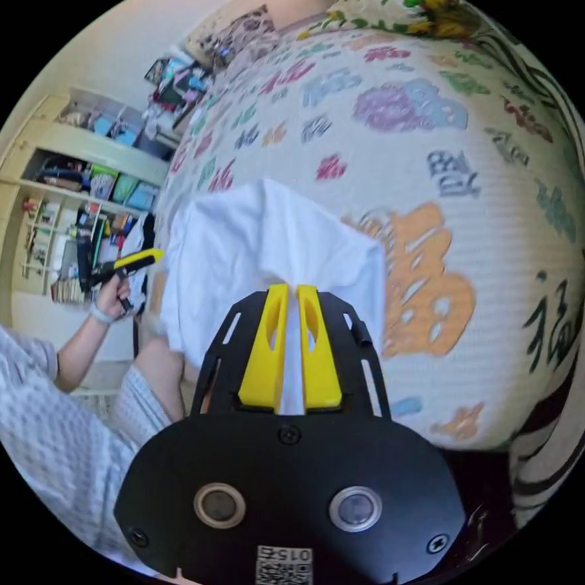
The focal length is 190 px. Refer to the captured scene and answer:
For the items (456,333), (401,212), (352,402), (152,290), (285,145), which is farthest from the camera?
(152,290)

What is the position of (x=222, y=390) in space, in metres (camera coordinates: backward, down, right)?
(-0.061, 0.036, -0.026)

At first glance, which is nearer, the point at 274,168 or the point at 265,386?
the point at 265,386

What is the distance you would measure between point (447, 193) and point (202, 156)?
0.659 m

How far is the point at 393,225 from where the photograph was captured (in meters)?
0.171

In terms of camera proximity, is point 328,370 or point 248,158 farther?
point 248,158

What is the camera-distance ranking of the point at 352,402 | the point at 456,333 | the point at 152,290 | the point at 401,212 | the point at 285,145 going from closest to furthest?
the point at 352,402, the point at 456,333, the point at 401,212, the point at 285,145, the point at 152,290

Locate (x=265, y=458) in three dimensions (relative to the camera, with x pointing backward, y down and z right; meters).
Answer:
(-0.039, 0.045, -0.007)

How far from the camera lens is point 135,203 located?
1692 millimetres

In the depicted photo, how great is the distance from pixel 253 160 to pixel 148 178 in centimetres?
251.1

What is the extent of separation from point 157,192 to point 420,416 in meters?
2.967

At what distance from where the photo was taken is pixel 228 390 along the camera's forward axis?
61mm

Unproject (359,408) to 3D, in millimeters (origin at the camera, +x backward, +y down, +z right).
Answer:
(-55, 40, 23)

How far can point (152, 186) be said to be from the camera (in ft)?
5.926

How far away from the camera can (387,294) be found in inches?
6.68

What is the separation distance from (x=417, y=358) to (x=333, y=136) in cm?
30.5

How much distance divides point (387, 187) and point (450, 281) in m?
0.121

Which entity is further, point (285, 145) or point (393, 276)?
point (285, 145)

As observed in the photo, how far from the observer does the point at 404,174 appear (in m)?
0.164

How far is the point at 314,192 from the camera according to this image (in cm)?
22.3

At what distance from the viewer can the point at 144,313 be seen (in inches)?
23.88

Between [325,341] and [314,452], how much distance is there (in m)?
0.046

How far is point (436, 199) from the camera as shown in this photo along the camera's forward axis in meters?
0.145
